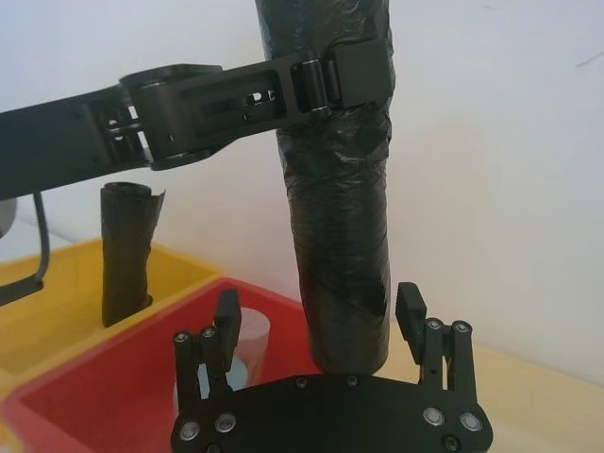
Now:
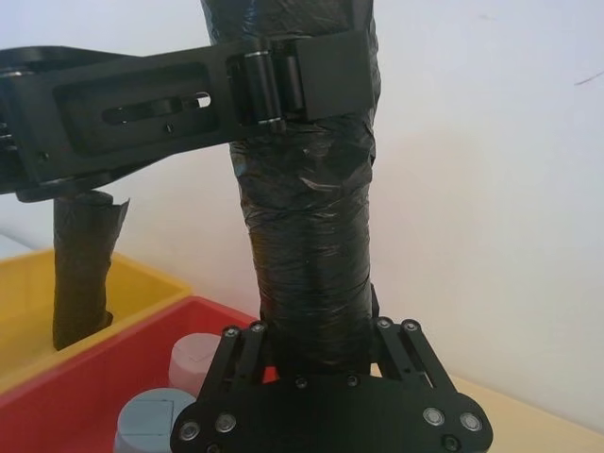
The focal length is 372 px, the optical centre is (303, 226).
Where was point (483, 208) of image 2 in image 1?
[492, 186]
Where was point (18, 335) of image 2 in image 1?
[72, 315]
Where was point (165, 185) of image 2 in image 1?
[195, 177]
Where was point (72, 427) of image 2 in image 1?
[127, 390]
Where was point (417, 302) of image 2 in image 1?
[432, 277]
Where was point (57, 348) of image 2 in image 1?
[106, 326]
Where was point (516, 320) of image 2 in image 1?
[526, 291]
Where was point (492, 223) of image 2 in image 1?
[500, 200]
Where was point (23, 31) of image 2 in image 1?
[60, 42]
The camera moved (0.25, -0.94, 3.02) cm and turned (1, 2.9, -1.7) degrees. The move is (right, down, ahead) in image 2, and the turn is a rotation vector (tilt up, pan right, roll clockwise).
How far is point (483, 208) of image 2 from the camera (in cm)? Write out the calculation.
Same point in image 1: (492, 186)
Lens distortion: small
Without the rotation = (492, 186) rotated by (-1, -2.9, 1.7) degrees = (470, 199)
Shift in x = 470 - 483 = -13 px
Pixels from centre = 470 - 303 = 167 px
Depth = (focal length * move right - pixels from centre * move ahead) / shift = (372 * 0.25 - 167 * 3.02) / (-13) = (93 - 504.34) / (-13) = -411.34 / (-13) = 31.6 cm
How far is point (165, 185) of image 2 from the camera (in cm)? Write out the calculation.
Same point in image 1: (195, 177)
Lens distortion: small
Without the rotation = (195, 177) rotated by (-1, -2.9, 1.7) degrees = (176, 179)
Shift in x = 176 - 165 = 11 px
Pixels from centre = 176 - 303 = -127 px
Depth = (focal length * move right - pixels from centre * move ahead) / shift = (372 * 0.25 - (-127) * 3.02) / 11 = (93 - (-383.54)) / 11 = 476.54 / 11 = 43.3 cm
